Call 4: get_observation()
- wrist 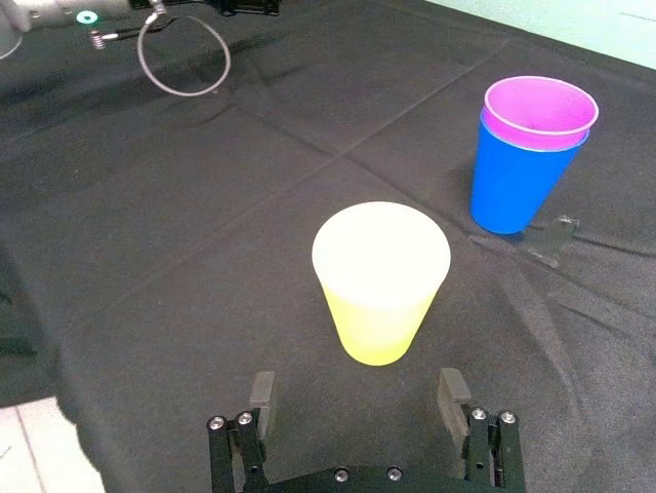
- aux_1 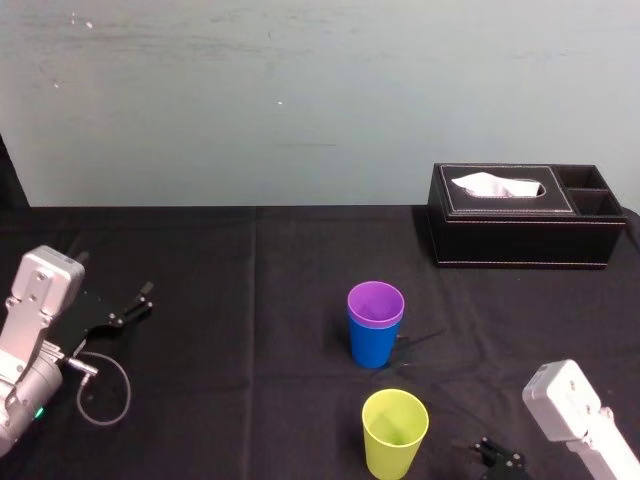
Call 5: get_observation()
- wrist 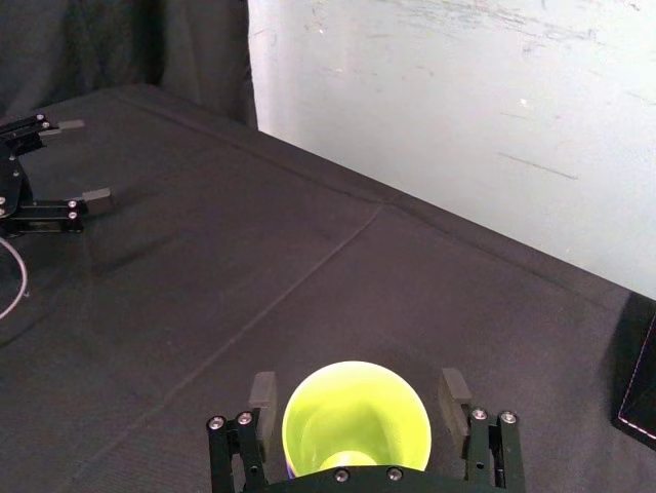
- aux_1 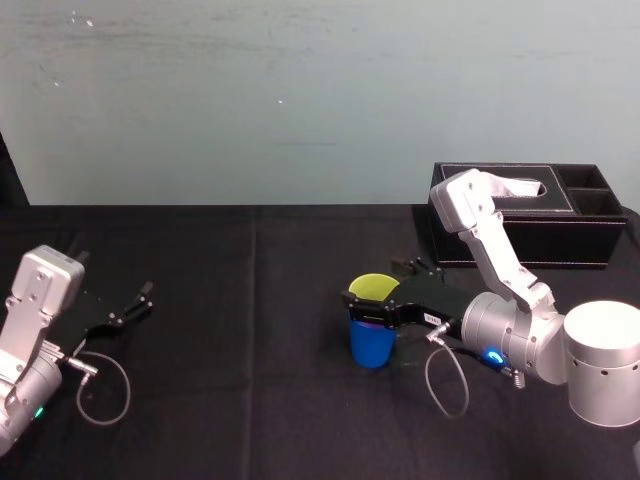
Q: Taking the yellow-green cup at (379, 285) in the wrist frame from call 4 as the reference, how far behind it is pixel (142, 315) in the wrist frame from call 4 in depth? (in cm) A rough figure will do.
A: 9cm
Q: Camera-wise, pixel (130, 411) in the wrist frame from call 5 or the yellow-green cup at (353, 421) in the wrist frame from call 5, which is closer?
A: the yellow-green cup at (353, 421) in the wrist frame from call 5
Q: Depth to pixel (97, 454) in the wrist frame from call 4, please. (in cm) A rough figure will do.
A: 22cm
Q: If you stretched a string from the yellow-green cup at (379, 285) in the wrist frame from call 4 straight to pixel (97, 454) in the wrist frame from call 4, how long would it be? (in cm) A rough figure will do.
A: 18cm
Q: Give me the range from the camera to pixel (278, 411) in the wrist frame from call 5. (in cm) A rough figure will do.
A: 29cm
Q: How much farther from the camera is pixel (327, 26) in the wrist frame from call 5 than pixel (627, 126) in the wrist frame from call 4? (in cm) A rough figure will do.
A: 38cm
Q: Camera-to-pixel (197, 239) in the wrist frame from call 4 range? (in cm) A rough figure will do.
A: 31cm
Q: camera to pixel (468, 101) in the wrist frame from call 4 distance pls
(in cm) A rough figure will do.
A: 42cm
